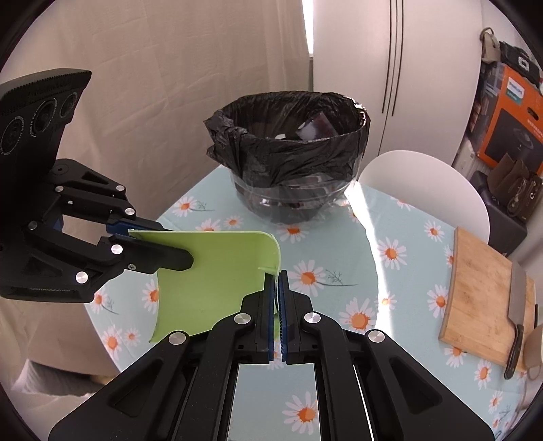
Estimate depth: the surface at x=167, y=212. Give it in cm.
43.2 centimetres.
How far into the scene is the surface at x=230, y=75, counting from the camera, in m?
0.621 metres.
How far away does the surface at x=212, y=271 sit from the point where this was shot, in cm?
12.2 centimetres.
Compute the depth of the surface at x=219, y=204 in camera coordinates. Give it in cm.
43.2 centimetres.
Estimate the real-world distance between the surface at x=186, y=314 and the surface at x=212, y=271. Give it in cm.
4.9 centimetres.
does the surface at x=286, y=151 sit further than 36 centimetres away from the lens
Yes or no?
No.
